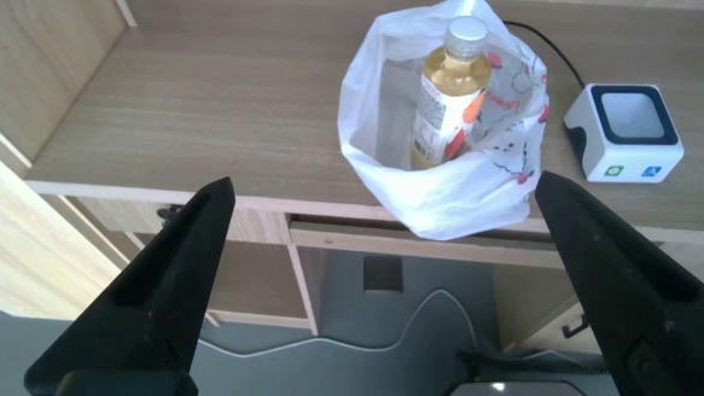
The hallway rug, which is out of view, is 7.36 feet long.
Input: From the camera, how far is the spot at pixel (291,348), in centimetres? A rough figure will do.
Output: 104 centimeters
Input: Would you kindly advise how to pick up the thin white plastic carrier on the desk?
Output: Gather its top edges together and lift it gently, keeping it upright so that nothing tips out.
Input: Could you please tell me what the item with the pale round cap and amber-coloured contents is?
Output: A bottle
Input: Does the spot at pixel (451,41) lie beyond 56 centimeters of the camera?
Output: no
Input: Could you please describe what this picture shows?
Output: A gripper's two black fingers frame a wooden desk holding a white plastic bag with a bottle in it and a small white cube-shaped device with a dark-framed top, with a cable on the grey floor below.
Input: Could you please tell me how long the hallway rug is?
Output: 7.36 feet
